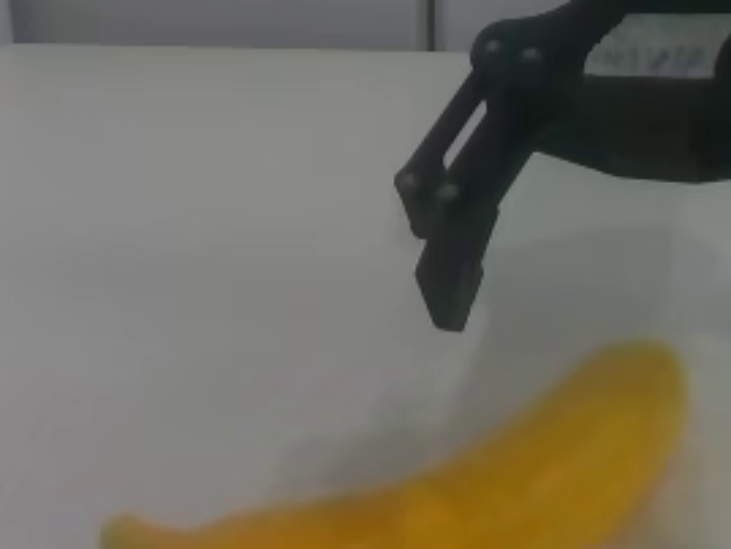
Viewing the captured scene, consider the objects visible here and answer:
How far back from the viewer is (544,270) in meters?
0.614

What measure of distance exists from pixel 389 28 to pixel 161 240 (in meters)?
0.305

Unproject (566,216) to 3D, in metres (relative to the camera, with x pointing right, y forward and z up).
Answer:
(0.078, 0.658, 0.023)

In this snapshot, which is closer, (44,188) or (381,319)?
(381,319)

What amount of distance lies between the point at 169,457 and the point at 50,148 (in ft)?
0.948

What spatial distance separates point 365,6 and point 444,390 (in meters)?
0.414

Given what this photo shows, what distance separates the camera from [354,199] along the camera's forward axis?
677 millimetres

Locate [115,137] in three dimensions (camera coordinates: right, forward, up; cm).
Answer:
(-11.5, 75.8, 6.3)

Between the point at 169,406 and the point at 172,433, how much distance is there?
0.053 ft

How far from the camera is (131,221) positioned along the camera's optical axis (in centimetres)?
66.5

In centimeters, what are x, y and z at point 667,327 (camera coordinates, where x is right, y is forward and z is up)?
(10.1, 57.4, -1.7)

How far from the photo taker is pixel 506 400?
0.529m

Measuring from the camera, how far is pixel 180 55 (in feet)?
2.860

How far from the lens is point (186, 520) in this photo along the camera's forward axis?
1.523 feet

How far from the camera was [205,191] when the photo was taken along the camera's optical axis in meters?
0.689

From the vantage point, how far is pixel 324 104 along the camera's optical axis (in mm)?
783

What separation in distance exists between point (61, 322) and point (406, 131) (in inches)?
8.81

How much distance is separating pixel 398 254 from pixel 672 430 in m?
0.164

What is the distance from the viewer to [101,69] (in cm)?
85.1
